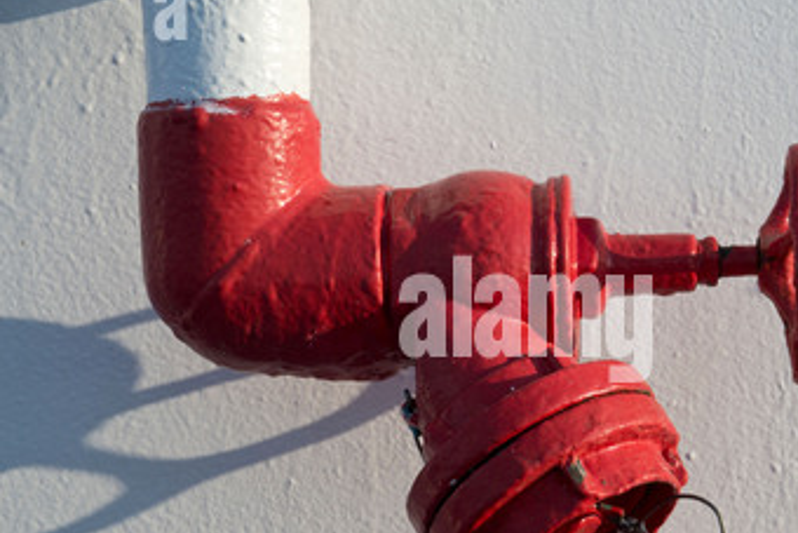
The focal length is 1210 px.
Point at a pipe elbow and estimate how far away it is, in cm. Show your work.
Position in the image: (261, 243)
Edge pixels: (163, 104), (360, 379)
Apparent size = sqrt((360 - 163)^2 + (379 - 104)^2) = 338 px
Real size ≈ 14.8 cm
Distance from the camera = focal length * real size / apparent size = 1210 * 14.8 / 338 = 53.0 cm
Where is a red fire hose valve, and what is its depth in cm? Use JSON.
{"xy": [472, 402], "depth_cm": 49.7}
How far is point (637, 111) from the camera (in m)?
0.642
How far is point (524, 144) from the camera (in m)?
0.641
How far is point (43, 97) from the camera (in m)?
0.640
